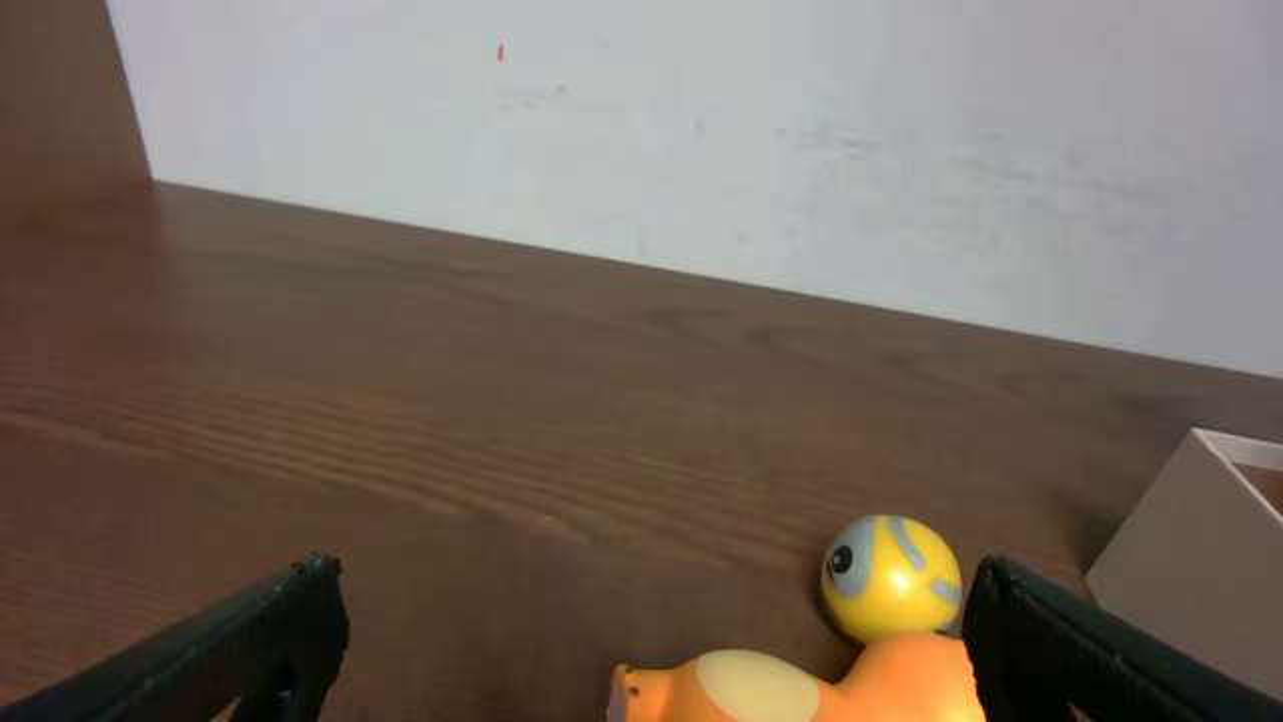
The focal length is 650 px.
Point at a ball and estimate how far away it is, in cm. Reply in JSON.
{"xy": [889, 570], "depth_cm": 26.4}
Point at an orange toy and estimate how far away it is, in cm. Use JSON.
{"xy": [911, 682], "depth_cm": 21.3}
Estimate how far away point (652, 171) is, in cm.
57.7
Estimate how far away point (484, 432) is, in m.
0.387
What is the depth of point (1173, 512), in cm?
28.1
